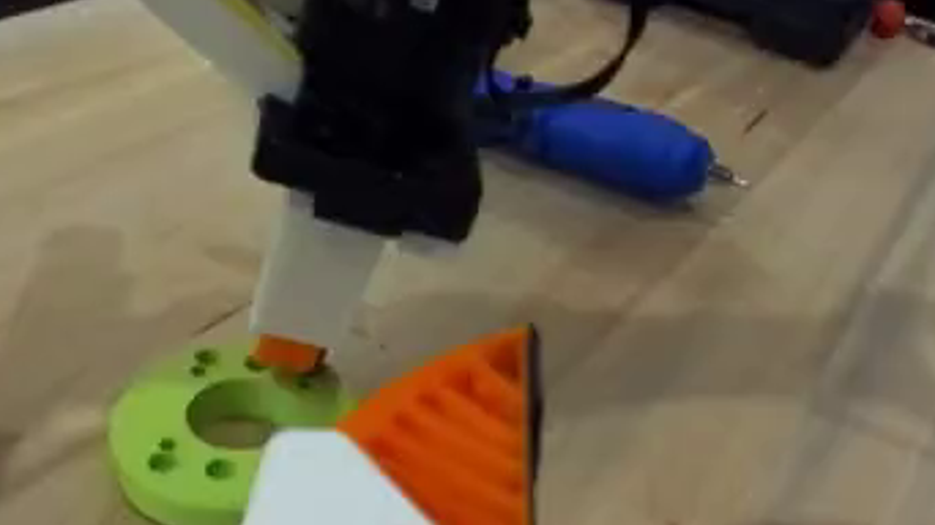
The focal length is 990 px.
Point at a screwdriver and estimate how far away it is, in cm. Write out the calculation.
Location: (627, 149)
Edges: (599, 185), (626, 104)
Span in the image = sqrt((626 - 599)^2 + (185 - 104)^2) = 85 px
Physical span ≈ 4.7 cm
Depth = focal length * physical span / span in the image = 990 * 4.7 / 85 = 54.7 cm
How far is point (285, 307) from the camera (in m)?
0.316
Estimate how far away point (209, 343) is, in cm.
42.2
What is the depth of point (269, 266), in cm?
31.0
